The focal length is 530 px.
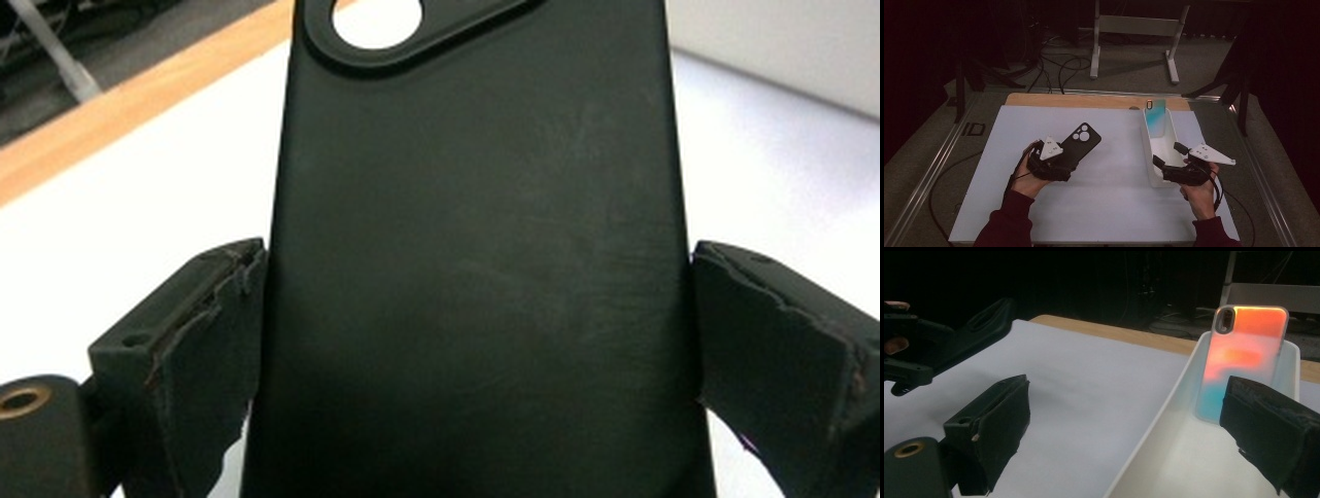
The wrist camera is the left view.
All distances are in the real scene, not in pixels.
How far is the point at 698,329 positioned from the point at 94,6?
223.4 cm

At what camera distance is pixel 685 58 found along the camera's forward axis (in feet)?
1.04

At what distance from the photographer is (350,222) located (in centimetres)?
8.7

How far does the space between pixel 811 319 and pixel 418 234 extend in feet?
0.18

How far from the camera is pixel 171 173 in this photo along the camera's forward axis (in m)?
0.30

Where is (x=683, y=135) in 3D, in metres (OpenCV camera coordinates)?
(0.128, -0.060, 0.282)

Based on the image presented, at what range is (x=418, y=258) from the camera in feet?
0.28

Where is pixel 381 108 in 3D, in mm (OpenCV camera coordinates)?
(-10, -24, 90)

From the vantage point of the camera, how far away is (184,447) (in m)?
0.07

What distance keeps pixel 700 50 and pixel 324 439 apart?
317 mm

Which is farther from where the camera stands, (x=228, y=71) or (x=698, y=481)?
(x=228, y=71)

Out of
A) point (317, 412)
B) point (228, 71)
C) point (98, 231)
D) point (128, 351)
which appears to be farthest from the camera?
point (228, 71)

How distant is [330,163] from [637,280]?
5.3cm

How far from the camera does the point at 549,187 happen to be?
8.8 centimetres

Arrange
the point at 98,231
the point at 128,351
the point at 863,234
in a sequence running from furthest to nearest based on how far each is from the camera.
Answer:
the point at 98,231 > the point at 863,234 > the point at 128,351

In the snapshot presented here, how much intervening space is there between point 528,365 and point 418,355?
0.02 m

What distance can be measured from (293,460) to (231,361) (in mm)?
19

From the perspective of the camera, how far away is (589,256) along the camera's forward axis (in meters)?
0.09

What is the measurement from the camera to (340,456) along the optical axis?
0.267 feet

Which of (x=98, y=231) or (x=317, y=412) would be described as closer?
(x=317, y=412)

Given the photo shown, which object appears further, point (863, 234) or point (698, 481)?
point (863, 234)

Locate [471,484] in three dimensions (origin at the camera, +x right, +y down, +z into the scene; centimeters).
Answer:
(0.5, 3.6, 8.0)

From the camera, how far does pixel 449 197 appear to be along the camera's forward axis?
0.09 metres
